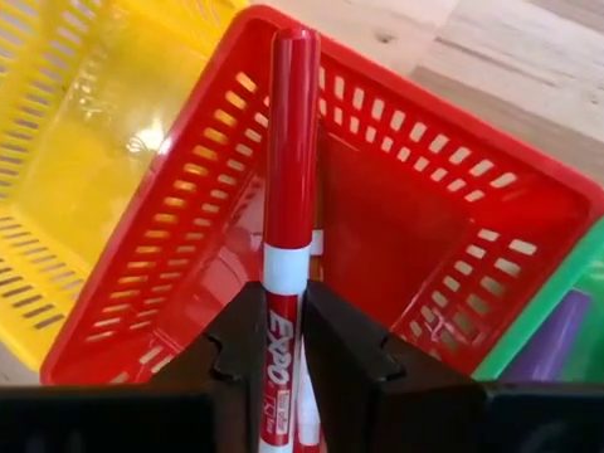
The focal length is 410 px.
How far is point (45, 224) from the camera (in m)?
0.216
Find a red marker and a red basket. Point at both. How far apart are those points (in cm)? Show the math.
Red marker: at (297, 49), depth ≈ 8.0 cm
Red basket: at (459, 214), depth ≈ 15.0 cm
Offset in the image plane ≈ 7.5 cm
Depth offset = 15.0 - 8.0 = 7.0 cm
Total distance = √(offset in the image plane² + depth offset²) = √(7.5² + 7.0²) = 10.3 cm
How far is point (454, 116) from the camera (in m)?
0.106
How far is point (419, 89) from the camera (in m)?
0.108
